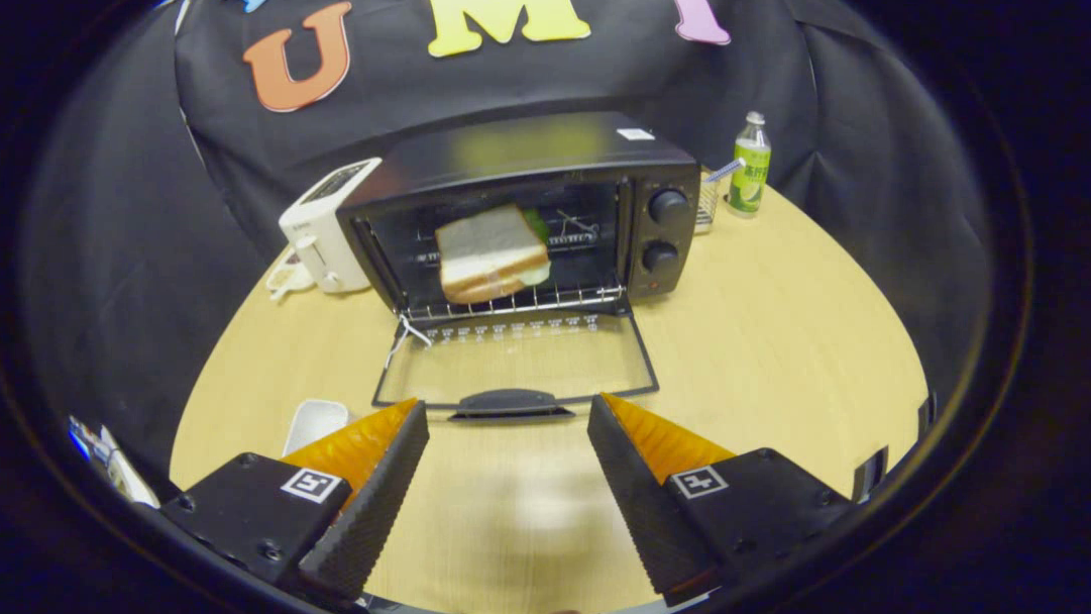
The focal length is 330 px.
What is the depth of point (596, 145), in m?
0.274
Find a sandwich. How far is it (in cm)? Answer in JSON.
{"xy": [493, 257], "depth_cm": 30.9}
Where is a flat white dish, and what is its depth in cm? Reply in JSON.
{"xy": [313, 421], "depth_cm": 26.6}
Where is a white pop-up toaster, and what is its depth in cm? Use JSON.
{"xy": [325, 224], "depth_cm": 36.1}
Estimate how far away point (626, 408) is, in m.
0.123
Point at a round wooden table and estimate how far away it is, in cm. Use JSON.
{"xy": [762, 340], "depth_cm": 26.7}
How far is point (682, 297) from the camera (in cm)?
34.6
